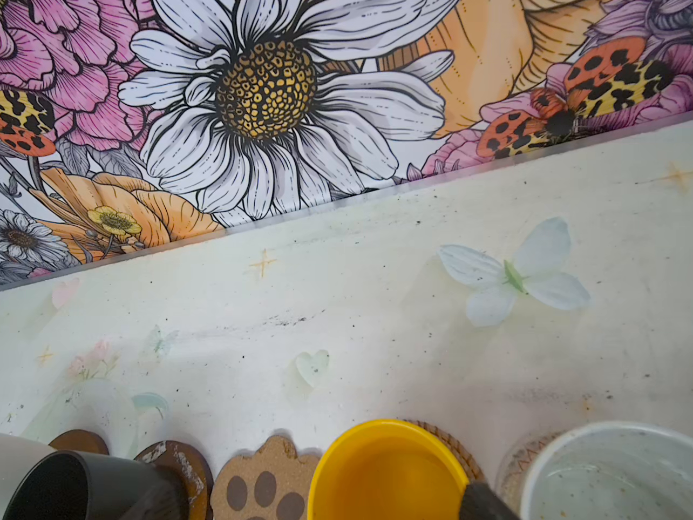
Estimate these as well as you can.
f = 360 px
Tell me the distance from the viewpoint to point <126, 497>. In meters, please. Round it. Somewhere near 0.23 m.
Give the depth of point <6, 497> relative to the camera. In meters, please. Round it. I'd say 0.25 m.
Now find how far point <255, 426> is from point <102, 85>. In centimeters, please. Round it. Looks like 32 cm.
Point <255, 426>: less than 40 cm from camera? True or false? True
